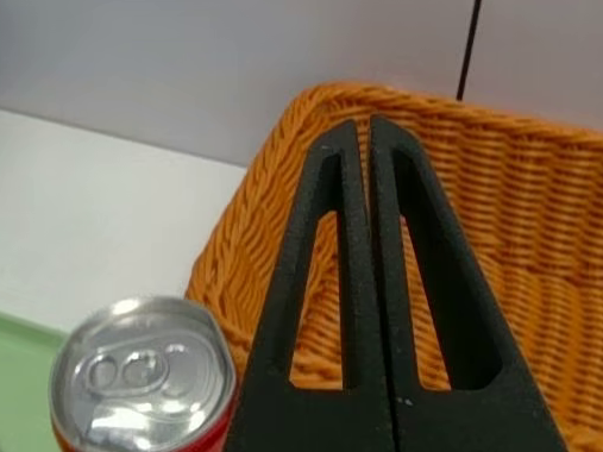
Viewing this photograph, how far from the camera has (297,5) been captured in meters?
0.413

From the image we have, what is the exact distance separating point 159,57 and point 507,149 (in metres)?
0.214

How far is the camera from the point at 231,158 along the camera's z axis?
51.1 centimetres

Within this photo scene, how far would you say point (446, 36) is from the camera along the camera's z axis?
1.302 feet

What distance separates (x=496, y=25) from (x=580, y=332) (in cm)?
16.6

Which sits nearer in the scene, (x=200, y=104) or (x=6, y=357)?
(x=6, y=357)

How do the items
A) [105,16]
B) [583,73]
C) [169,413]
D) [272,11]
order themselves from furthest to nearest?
1. [105,16]
2. [272,11]
3. [583,73]
4. [169,413]

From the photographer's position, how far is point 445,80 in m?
0.415

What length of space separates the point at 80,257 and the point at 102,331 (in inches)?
9.09

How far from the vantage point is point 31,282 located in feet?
1.437

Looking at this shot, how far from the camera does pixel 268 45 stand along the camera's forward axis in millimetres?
438

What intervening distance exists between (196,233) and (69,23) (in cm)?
15.5

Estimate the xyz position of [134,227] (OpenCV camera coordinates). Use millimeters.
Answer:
(-102, 0, 471)

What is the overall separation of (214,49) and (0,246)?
17.3 centimetres

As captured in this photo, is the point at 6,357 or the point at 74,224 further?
the point at 74,224

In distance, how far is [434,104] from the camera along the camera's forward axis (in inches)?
16.41

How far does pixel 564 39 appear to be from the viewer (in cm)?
37.8

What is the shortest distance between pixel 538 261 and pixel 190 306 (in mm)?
260

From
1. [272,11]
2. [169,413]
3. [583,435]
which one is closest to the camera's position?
[169,413]

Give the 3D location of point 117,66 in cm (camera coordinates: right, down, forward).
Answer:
(-11.8, -10.2, 48.6)

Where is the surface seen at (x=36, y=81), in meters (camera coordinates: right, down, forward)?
(-0.181, -0.099, 0.521)

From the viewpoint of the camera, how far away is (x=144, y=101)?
1.640 ft

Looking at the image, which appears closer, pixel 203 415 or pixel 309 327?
pixel 203 415
